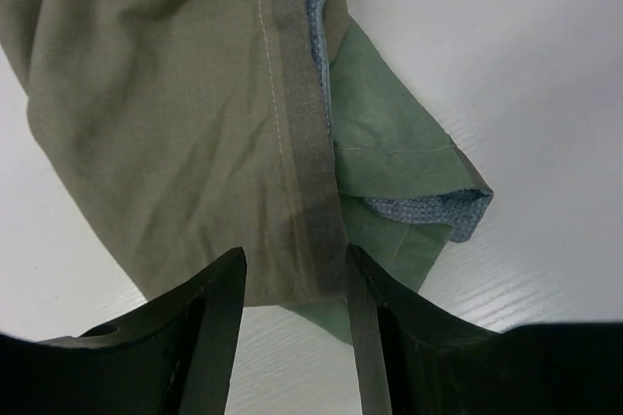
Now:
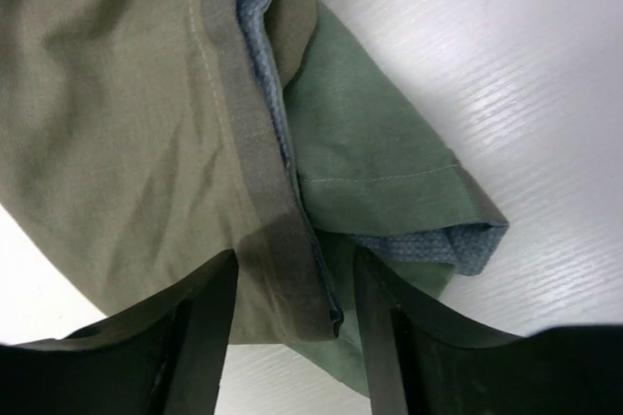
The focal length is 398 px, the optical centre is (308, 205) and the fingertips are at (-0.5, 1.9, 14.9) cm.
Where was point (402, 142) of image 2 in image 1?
[412, 126]
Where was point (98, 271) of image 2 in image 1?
[134, 229]
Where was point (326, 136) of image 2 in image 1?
[353, 116]
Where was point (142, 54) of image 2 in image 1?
[202, 36]
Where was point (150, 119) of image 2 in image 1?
[200, 93]
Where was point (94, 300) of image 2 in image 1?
[124, 260]
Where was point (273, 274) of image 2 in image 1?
[303, 231]
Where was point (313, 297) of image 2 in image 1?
[338, 251]
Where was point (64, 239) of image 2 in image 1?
[108, 194]
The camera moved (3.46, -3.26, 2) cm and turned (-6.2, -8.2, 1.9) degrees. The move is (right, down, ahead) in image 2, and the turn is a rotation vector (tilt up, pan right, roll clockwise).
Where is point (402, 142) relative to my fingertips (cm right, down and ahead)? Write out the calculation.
Match in image 1: (412, 126)
Lens distortion: small
Without the rotation = (412, 126) rotated by (6.2, 8.2, -1.9) degrees = (476, 70)
Parallax in x = 476 - 402 = 74 px
Pixels from centre = 476 - 308 = 168 px
Depth = (focal length × move right - pixels from centre × move ahead) / parallax = (398 × 3.46 - 168 × 2) / 74 = (1377.08 - 336) / 74 = 1041.08 / 74 = 14.1 cm
Right of the camera = (x - centre x) × depth / focal length = (402 - 308) × 14.1 / 398 = 3.3 cm
Down from the camera = (y - centre y) × depth / focal length = (142 - 205) × 14.1 / 398 = -2.2 cm
From the fingertips = (right, down, depth) - fingertips = (3.3, -2.2, 14.1) - (-0.5, 1.9, 14.9) = (3.8, -4.1, -0.8) cm
If I closed now, would that point be between the fingertips? no
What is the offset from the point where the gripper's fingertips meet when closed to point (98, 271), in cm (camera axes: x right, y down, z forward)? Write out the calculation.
Match in image 1: (134, 229)
Lens distortion: small
Without the rotation = (134, 229) rotated by (6.2, 8.2, -1.9) degrees = (199, 190)
Parallax in x = 199 - 98 = 101 px
Pixels from centre = 199 - 308 = -109 px
Depth = (focal length × move right - pixels from centre × move ahead) / parallax = (398 × 3.46 - (-109) × 2) / 101 = (1377.08 - (-218)) / 101 = 1595.08 / 101 = 15.8 cm
Right of the camera = (x - centre x) × depth / focal length = (98 - 308) × 15.8 / 398 = -8.3 cm
Down from the camera = (y - centre y) × depth / focal length = (271 - 205) × 15.8 / 398 = 2.6 cm
From the fingertips = (right, down, depth) - fingertips = (-8.3, 2.6, 15.8) - (-0.5, 1.9, 14.9) = (-7.8, 0.7, 0.9) cm
If I closed now, would that point be between the fingertips? no
